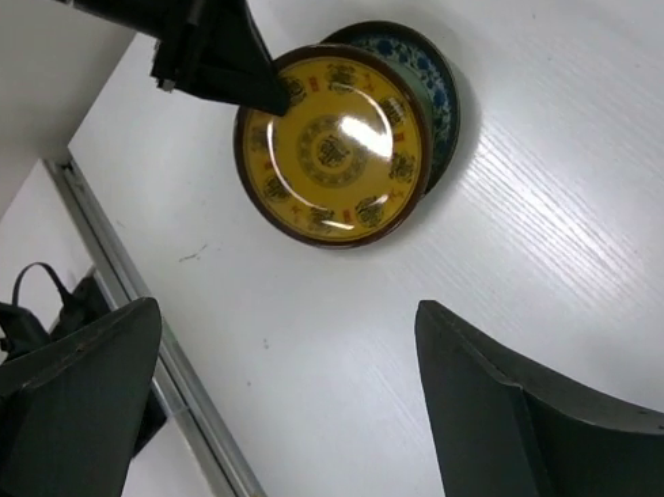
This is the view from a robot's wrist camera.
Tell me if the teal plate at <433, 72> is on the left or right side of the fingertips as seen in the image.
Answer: right
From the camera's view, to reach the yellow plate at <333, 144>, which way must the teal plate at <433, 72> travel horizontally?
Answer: left
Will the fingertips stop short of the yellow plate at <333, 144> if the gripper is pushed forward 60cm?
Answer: no
